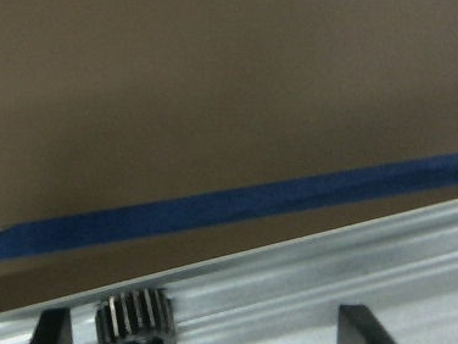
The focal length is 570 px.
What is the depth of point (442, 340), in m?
0.171
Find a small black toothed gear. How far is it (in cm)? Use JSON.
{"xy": [135, 320], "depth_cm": 15.3}
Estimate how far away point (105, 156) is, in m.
0.180
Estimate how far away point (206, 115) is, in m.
0.183
